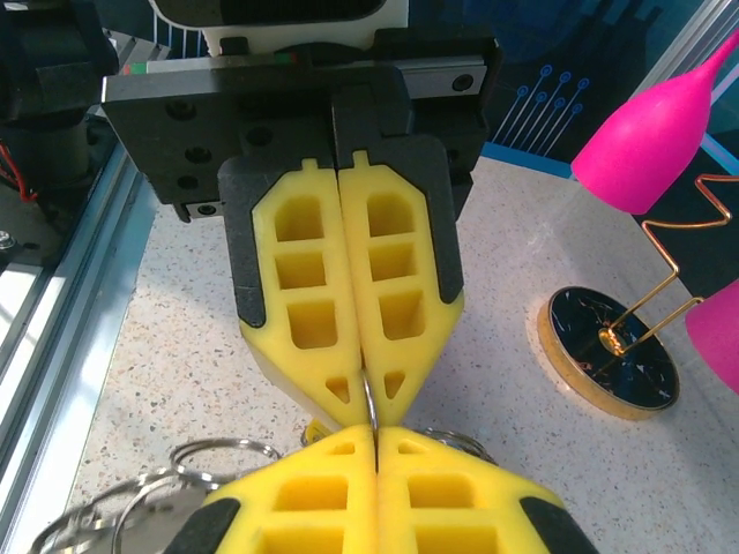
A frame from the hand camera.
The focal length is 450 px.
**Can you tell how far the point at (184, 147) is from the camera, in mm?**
115

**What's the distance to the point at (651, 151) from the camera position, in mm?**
366

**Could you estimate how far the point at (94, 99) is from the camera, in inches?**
12.7

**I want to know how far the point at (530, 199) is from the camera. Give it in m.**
0.672

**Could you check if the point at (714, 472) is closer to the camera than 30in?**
yes

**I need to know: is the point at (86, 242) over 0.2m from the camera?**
yes

